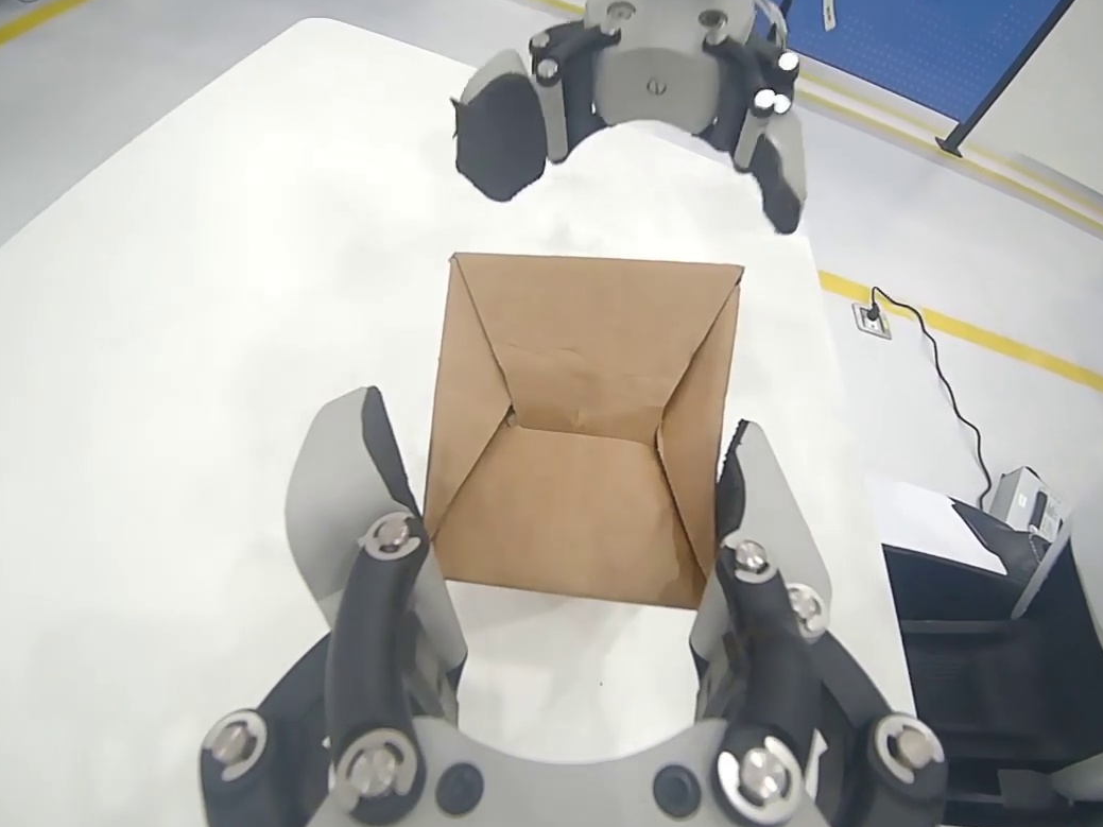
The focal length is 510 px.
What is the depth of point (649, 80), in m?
0.21
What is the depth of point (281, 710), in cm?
7.6
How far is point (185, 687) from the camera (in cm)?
19.6
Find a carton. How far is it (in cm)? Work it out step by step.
Location: (583, 341)
Endpoints: (561, 594), (596, 257)
Size in the image = √((596 − 561)² + (594 − 257)²) = 339 px
True size ≈ 8.2 cm
Distance from the camera = focal length × true size ÷ size in the image = 510 × 8.2 ÷ 339 = 12.3 cm
